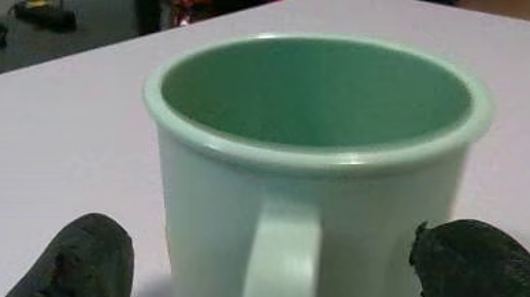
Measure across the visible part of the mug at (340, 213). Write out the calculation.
True span ≈ 7.2 cm
Opposite edges: (169, 240), (453, 197)
Span in pixels = √((453 − 169)² + (240 − 197)²) = 287 px
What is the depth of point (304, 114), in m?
0.189
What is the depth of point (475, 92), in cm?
12.9
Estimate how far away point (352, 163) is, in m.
0.109
